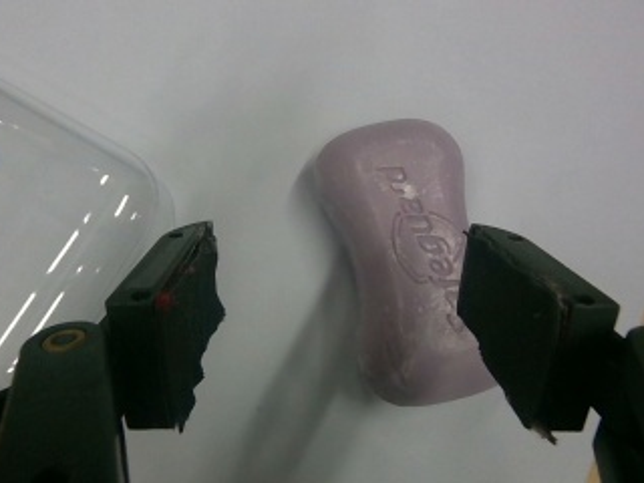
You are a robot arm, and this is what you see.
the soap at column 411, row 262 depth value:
13 cm
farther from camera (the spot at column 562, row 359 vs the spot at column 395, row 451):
the spot at column 395, row 451
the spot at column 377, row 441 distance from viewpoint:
15 cm
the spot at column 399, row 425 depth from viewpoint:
15 cm
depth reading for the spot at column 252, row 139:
17 cm
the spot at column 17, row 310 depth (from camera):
15 cm
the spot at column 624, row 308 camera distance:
16 cm
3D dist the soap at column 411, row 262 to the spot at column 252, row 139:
8 cm
